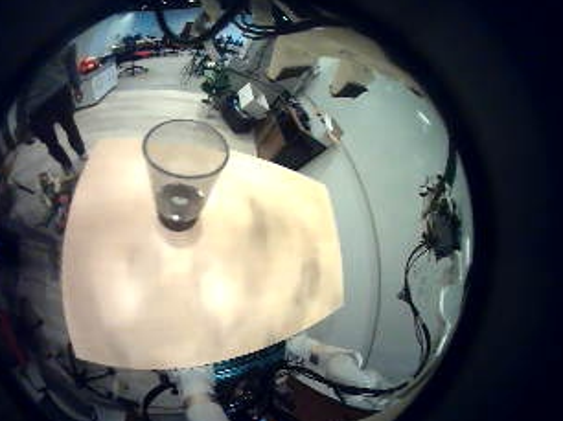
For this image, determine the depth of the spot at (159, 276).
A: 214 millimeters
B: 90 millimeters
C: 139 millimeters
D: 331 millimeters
A
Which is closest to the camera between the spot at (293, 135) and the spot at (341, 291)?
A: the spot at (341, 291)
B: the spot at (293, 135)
A
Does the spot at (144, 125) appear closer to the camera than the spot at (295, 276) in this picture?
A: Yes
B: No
B
